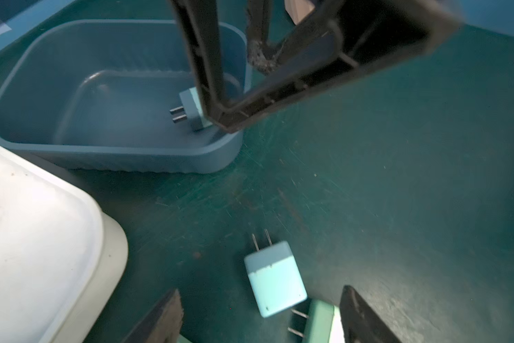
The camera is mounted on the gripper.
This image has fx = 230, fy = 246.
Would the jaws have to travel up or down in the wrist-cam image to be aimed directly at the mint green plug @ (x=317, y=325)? down
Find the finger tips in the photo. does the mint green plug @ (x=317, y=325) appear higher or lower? lower
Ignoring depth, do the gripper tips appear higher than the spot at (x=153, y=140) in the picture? nope
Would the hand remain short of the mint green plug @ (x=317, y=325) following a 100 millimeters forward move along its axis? nope
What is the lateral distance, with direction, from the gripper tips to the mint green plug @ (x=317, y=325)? right by 44 millimeters
